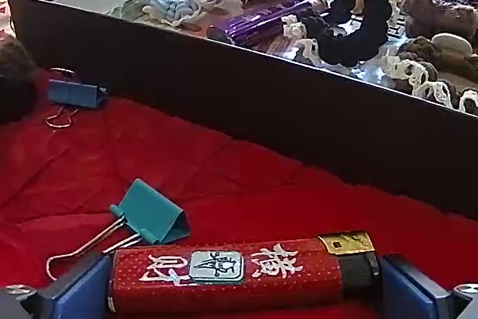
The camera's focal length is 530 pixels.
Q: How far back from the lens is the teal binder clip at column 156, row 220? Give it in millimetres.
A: approximately 176 millimetres
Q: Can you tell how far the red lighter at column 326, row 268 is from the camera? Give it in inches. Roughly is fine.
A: approximately 5 inches
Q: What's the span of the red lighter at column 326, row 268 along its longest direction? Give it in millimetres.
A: approximately 73 millimetres
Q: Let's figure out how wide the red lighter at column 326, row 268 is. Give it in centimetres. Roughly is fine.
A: approximately 2 centimetres
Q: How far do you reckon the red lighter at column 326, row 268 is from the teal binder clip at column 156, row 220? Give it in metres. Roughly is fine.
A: approximately 0.06 metres
